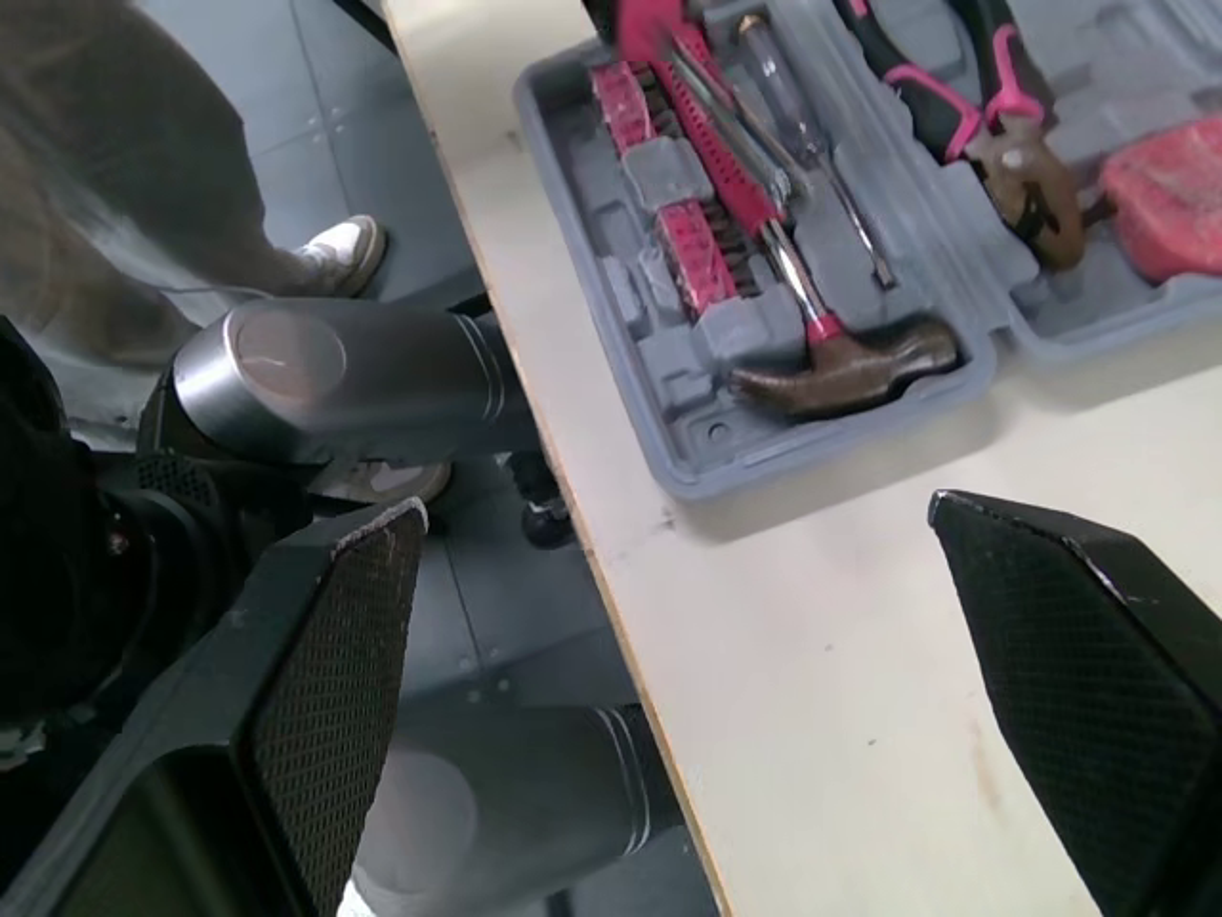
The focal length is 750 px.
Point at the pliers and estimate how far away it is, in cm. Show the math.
Location: (999, 134)
Opposite edges: (928, 148), (1046, 82)
Size in pixels = sqrt((1046 - 928)**2 + (148 - 82)**2) = 135 px
Real size ~ 4.9 cm
Depth = focal length * real size / size in pixels = 750 * 4.9 / 135 = 27.2 cm
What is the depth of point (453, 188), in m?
0.32
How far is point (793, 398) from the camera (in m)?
0.25
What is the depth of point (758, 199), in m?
0.28
